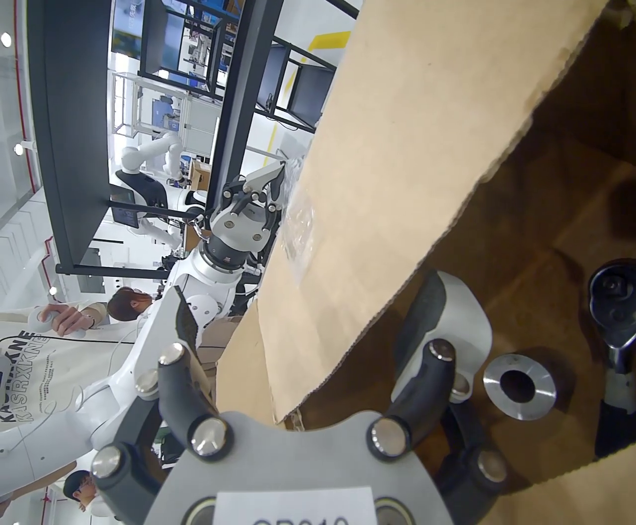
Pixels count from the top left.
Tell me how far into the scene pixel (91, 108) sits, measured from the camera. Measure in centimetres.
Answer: 50.0 cm
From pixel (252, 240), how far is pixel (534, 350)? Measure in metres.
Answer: 0.300 m
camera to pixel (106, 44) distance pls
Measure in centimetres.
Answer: 49.9 cm
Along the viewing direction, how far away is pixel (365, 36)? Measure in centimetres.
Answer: 11.1 cm
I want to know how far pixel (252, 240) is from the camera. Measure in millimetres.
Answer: 317 mm
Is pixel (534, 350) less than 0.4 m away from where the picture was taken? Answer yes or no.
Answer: yes
